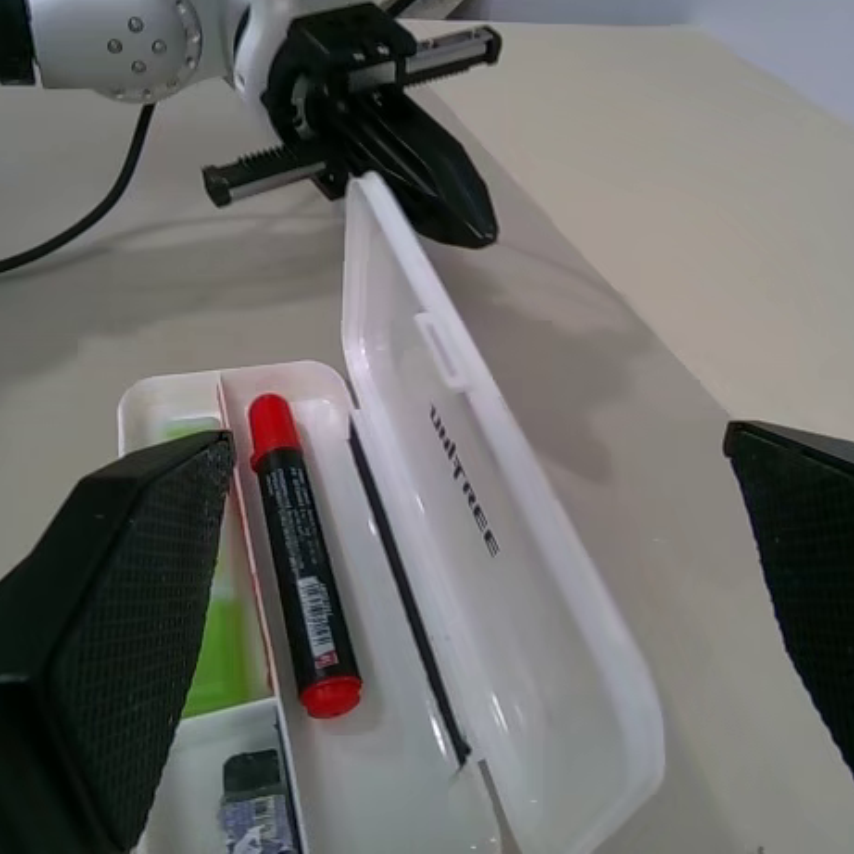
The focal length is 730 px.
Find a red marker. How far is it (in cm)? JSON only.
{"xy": [325, 667], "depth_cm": 21.6}
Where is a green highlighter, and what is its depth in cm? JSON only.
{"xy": [221, 686], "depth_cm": 21.5}
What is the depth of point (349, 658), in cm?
22.1
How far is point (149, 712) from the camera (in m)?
0.071
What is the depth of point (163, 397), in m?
0.285
